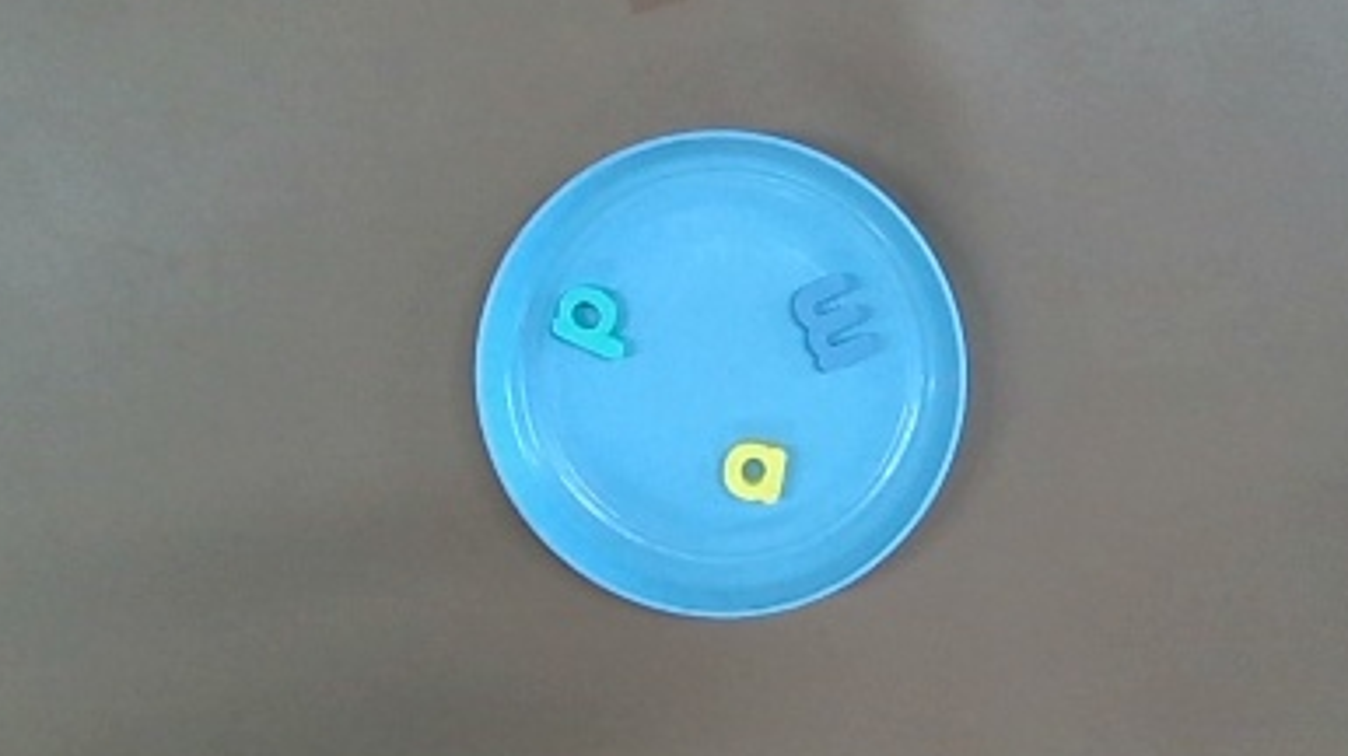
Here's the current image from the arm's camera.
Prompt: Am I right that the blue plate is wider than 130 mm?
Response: yep

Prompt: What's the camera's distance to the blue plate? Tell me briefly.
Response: That's 566 mm.

